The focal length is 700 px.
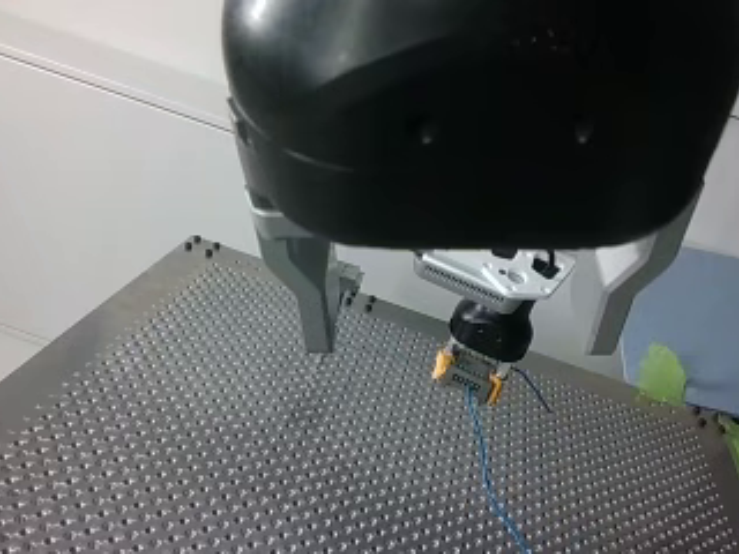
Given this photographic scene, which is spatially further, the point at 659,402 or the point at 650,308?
the point at 650,308

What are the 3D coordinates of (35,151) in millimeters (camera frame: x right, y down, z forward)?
(-681, -257, 1491)

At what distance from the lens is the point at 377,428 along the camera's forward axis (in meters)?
0.761

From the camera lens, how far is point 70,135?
1.464m

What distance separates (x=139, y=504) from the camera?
58.8 cm

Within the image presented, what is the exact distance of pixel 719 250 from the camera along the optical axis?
1.546 metres

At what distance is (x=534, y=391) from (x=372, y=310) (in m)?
0.250

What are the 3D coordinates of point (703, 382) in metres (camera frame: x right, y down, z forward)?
(0.522, 0.164, 1.070)

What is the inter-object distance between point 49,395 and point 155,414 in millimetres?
96

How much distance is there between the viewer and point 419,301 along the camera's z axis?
153.0 cm

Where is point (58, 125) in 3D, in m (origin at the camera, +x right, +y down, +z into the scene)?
(-0.621, -0.302, 1.459)

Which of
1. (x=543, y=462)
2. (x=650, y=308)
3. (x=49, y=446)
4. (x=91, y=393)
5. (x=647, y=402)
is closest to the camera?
(x=49, y=446)

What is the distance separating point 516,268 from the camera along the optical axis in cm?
51.3

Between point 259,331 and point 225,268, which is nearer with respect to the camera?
point 259,331

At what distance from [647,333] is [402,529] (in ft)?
2.292

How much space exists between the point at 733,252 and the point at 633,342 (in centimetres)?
58.1

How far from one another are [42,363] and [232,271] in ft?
1.039

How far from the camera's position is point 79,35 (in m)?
1.507

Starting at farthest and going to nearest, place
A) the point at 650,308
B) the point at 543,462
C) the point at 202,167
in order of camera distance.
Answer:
the point at 202,167, the point at 650,308, the point at 543,462

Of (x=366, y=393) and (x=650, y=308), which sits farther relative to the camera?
(x=650, y=308)

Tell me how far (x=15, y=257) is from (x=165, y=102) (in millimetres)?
537

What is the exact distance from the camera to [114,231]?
1.552 metres

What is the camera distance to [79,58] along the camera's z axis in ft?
4.788
